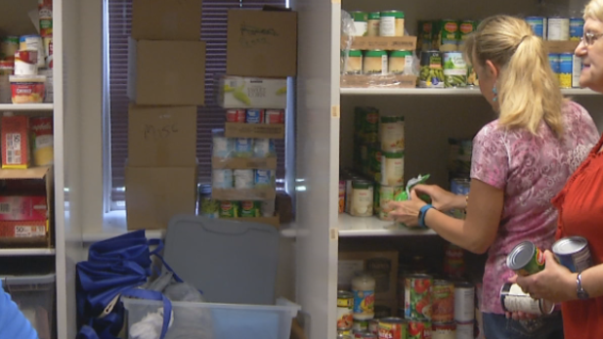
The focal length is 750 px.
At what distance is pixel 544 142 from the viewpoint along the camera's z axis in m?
2.12

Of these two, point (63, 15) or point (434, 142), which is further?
point (434, 142)

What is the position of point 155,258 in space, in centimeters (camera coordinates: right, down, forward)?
(-58, 35, 296)

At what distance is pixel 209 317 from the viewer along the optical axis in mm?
2677

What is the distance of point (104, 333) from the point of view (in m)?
2.74

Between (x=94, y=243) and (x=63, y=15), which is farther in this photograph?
(x=94, y=243)

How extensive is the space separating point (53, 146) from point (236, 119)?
0.69 metres

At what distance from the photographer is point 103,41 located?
3071 mm

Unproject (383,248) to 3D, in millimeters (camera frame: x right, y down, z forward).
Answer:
(326, 315, 3026)

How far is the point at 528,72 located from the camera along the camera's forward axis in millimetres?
2138

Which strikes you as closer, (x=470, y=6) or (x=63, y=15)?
(x=63, y=15)

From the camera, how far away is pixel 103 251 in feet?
9.39

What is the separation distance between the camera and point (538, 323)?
214 cm

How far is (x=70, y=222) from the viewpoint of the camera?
269cm

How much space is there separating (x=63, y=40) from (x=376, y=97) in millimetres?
1283

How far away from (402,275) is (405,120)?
2.12ft

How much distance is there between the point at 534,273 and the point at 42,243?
165 centimetres

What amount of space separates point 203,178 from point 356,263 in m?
0.84

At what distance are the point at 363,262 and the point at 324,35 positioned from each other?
2.92ft

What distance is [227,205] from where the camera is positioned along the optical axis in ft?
9.76

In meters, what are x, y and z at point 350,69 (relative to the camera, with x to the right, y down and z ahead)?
(0.16, -0.34, 2.51)
